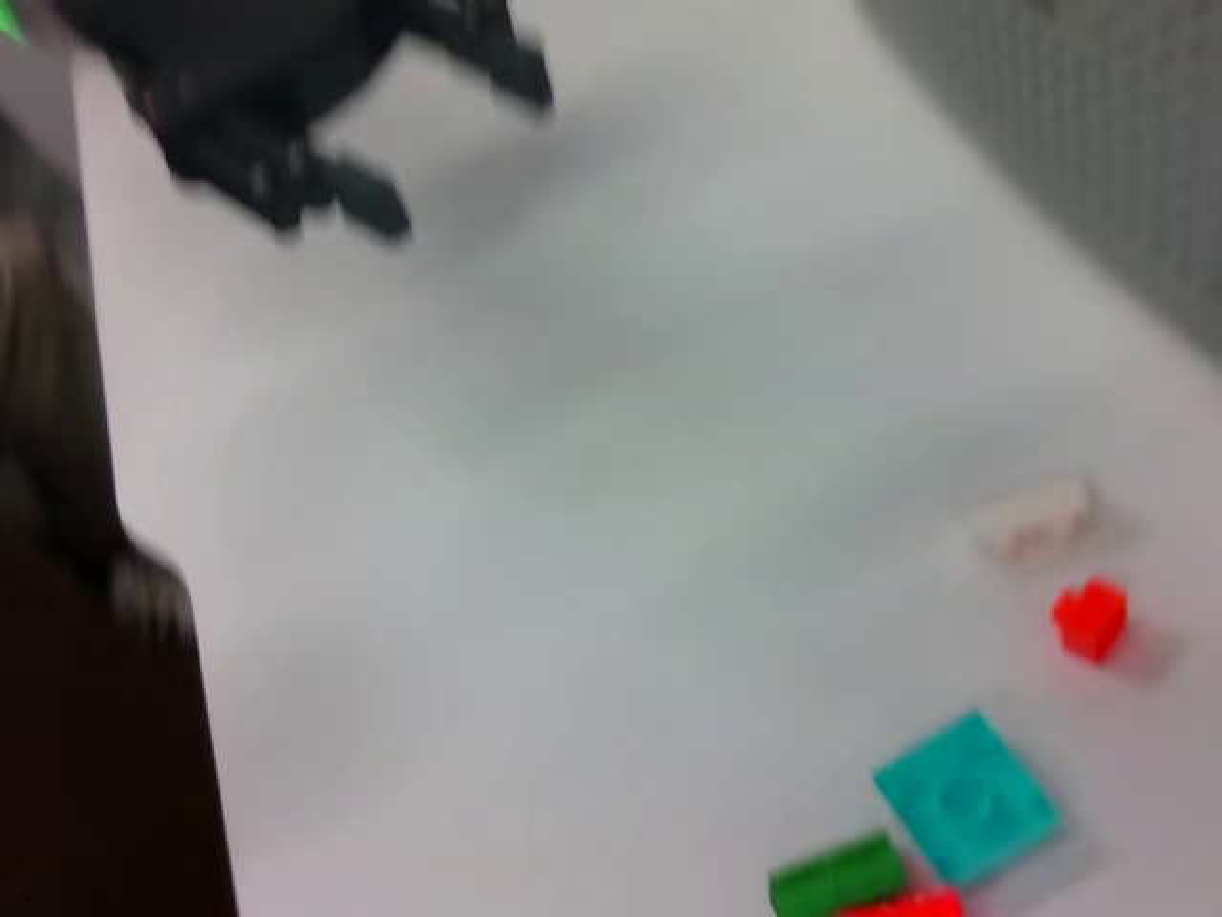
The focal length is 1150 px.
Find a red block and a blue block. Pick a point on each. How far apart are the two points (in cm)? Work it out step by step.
Red block: at (1093, 616), depth ≈ 29.3 cm
Blue block: at (969, 803), depth ≈ 28.6 cm
Offset in the image plane ≈ 5.6 cm
Depth offset = 29.3 - 28.6 = 0.7 cm
Distance = √(offset in the image plane² + depth offset²) = √(5.6² + 0.7²) = 5.6 cm
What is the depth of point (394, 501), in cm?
40.6
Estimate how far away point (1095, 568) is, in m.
0.312
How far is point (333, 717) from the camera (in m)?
0.368
